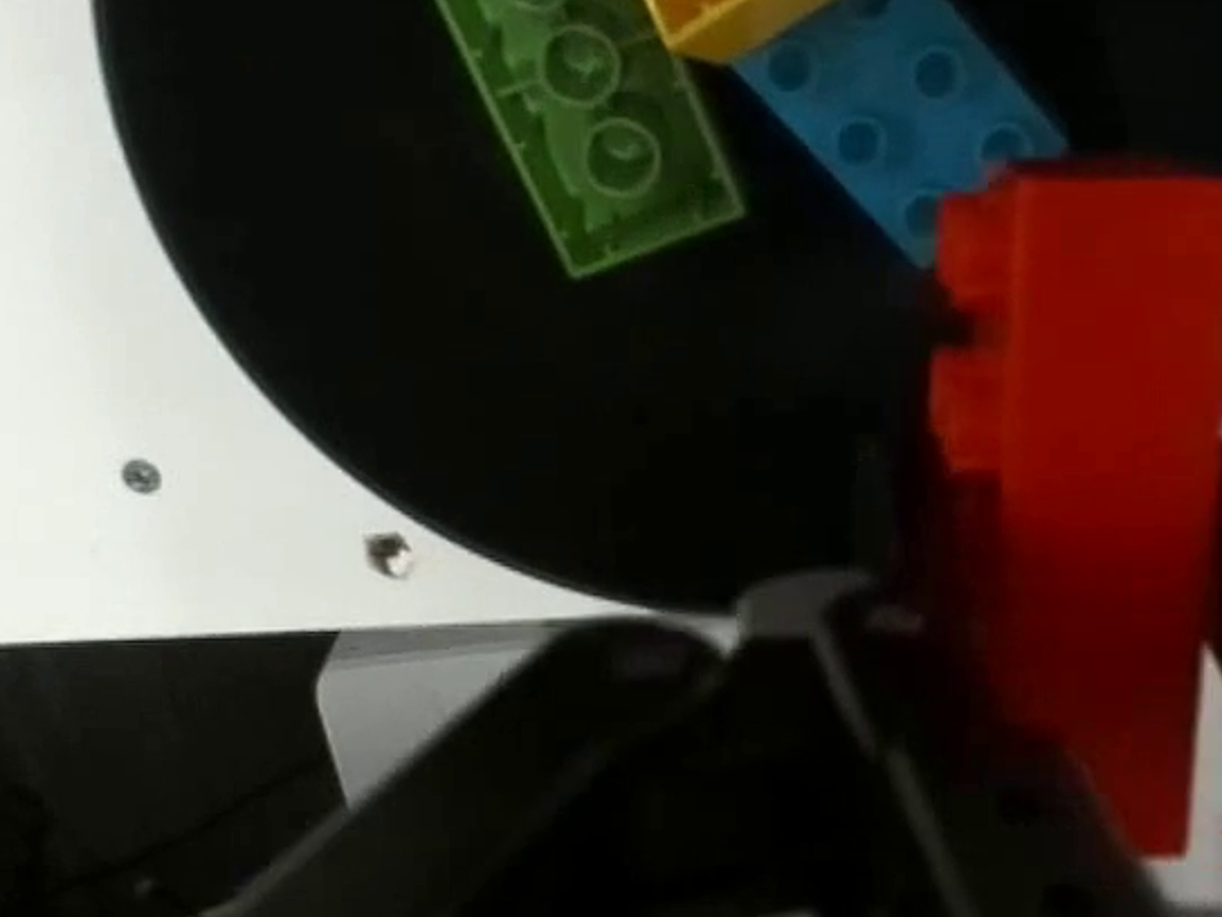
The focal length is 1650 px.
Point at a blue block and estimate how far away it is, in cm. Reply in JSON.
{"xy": [888, 91], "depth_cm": 25.5}
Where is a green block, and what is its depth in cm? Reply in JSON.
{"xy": [573, 151], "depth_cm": 26.2}
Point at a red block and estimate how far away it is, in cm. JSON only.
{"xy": [1119, 365], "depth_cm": 14.7}
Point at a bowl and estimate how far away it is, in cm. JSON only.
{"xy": [663, 430], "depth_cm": 28.1}
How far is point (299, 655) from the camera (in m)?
1.332
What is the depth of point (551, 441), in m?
0.272
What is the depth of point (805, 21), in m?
0.250
